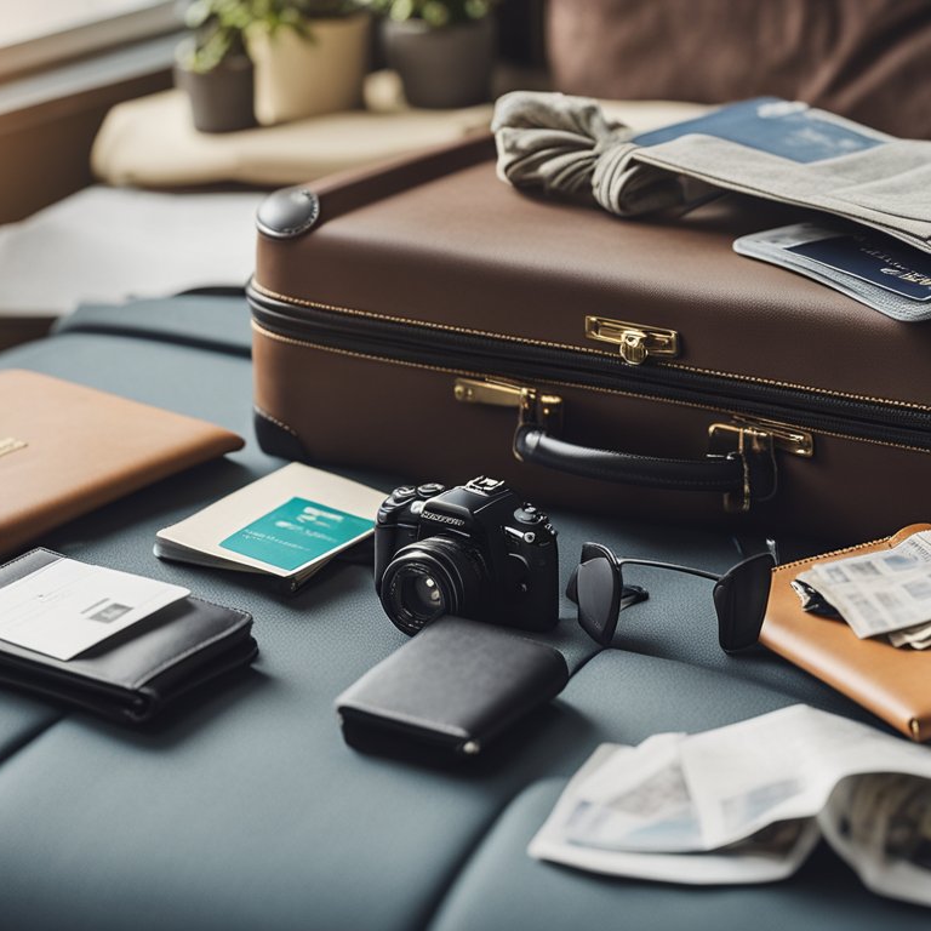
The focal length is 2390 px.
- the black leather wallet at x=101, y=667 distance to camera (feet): 3.6
